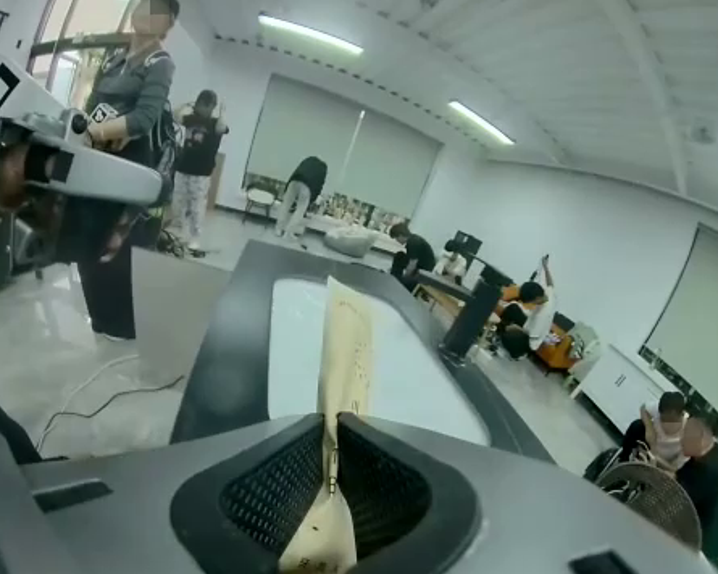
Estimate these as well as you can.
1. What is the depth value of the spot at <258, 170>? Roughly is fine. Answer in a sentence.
The picture puts the spot at <258, 170> at a depth of 4.0 meters.
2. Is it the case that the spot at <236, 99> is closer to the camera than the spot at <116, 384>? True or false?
False
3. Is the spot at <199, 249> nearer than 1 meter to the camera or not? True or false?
False
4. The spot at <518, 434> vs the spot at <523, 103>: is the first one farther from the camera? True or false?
False
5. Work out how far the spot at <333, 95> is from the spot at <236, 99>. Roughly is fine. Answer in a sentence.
distance from the spot at <333, 95> to the spot at <236, 99> is roughly 1.7 meters
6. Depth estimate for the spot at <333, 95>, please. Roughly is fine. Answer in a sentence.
Looking through the camera, the spot at <333, 95> is about 3.7 meters away.
